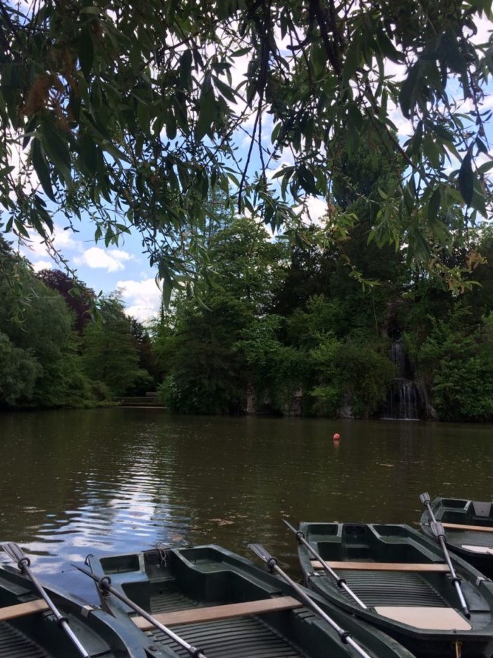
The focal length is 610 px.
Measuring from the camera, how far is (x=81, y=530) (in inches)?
330

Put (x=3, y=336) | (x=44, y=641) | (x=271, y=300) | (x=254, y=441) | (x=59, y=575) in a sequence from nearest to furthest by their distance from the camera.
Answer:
(x=44, y=641), (x=59, y=575), (x=254, y=441), (x=3, y=336), (x=271, y=300)

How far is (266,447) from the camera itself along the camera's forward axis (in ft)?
62.5

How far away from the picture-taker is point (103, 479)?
12508 millimetres

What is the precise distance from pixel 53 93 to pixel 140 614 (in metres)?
3.22

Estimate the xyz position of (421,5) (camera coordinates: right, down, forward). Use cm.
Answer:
(85, -156, 296)

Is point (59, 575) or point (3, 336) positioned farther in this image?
point (3, 336)

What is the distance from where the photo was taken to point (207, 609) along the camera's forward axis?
4.07 metres

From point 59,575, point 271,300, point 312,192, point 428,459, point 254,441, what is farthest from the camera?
point 271,300

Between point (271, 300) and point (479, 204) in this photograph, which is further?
point (271, 300)

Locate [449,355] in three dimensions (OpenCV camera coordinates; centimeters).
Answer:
(1122, 148, 3373)

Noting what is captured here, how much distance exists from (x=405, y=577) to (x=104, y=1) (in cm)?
509

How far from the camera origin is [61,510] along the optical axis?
31.4ft

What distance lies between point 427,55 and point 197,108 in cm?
153

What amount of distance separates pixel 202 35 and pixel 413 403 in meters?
32.9

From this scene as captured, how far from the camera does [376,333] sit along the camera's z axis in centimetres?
3770

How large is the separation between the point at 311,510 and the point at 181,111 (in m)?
8.09

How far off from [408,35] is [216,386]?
35597 mm

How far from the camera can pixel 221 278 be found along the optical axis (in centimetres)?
481

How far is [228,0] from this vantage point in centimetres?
212

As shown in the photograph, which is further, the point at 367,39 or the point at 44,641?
the point at 44,641

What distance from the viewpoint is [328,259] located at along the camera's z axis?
134 feet

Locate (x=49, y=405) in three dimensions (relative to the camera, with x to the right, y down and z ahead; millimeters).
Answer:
(-12758, 4984, 39361)
